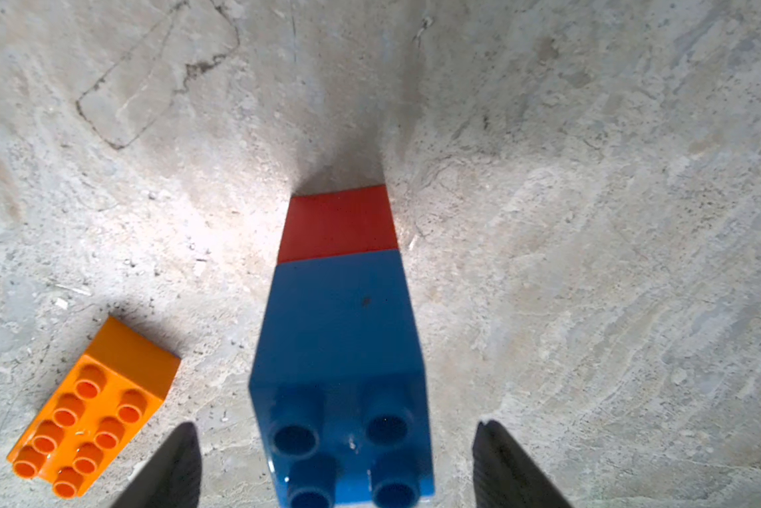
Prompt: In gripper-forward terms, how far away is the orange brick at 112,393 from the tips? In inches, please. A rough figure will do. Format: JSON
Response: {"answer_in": 2}

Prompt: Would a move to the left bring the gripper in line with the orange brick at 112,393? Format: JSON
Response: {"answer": true}

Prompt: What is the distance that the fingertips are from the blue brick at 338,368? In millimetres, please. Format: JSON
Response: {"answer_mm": 27}

